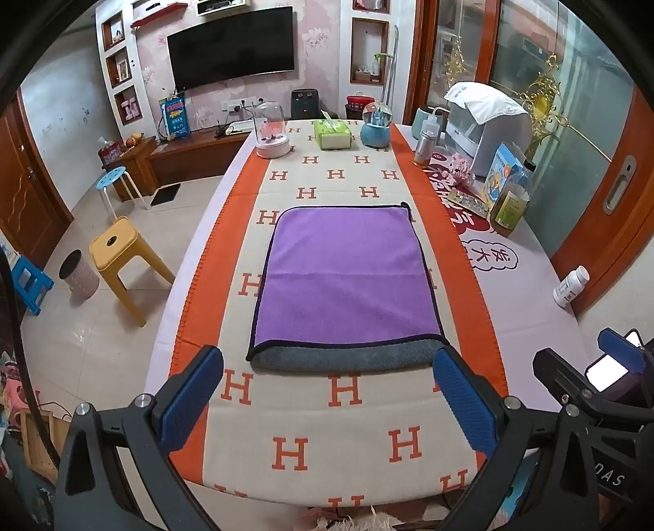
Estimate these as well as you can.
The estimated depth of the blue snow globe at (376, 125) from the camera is 0.68 m.
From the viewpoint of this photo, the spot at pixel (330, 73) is 1.60 m away.
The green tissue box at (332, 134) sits 0.67 m from the camera.
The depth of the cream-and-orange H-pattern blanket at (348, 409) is 0.30 m.
